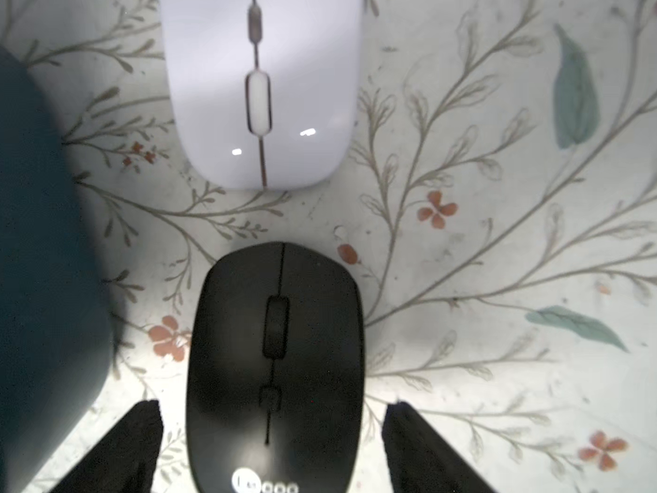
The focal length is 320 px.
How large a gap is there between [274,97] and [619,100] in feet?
0.36

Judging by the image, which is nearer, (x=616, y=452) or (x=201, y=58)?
(x=201, y=58)

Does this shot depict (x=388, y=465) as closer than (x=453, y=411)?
Yes

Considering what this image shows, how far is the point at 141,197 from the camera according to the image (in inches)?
4.29

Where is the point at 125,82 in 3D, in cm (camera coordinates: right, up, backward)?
(-7.3, 5.5, -10.2)

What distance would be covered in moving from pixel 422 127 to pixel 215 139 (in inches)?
2.71

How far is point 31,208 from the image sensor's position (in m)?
0.08

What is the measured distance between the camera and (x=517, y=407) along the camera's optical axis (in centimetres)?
13.1

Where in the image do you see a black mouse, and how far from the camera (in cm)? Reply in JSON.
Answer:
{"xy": [275, 376], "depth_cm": 9.8}

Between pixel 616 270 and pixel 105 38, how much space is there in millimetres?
192

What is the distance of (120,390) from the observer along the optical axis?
4.80 inches

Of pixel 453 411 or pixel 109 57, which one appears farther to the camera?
pixel 453 411

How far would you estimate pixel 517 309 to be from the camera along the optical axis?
0.12 m

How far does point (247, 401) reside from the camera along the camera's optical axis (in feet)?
0.32

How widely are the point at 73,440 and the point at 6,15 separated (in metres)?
0.16

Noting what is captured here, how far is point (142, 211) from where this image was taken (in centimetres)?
11.0

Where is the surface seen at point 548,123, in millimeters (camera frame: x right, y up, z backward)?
(70, 37, -114)

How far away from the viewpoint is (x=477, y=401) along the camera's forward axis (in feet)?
0.43
